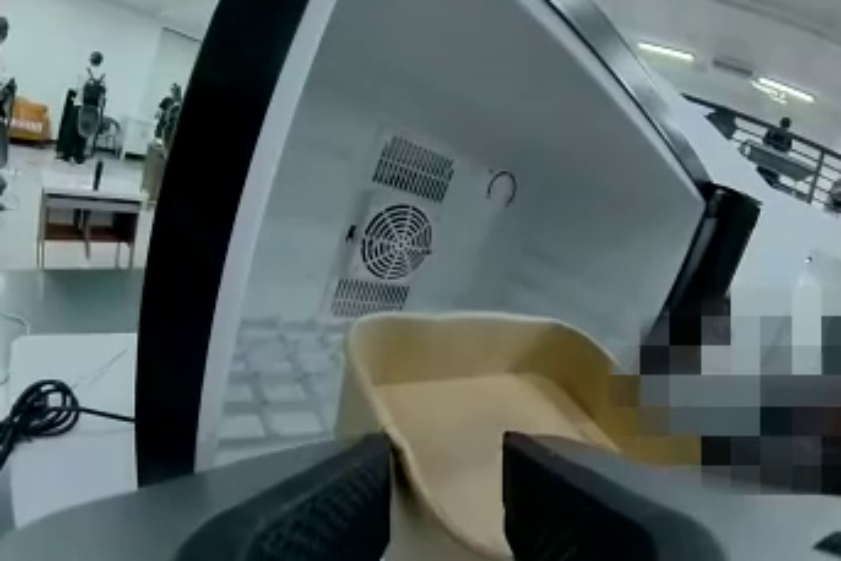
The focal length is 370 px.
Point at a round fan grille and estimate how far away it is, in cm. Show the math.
Location: (395, 241)
Endpoints: (395, 207), (395, 278)
Size in the image = 278 - 207 = 71 px
True size: about 7.5 cm
Depth = focal length * true size / size in the image = 370 * 7.5 / 71 = 39.1 cm
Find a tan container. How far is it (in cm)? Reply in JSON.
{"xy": [449, 380], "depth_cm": 16.3}
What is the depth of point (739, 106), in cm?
445.2
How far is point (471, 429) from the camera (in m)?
0.147
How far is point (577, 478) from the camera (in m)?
0.070
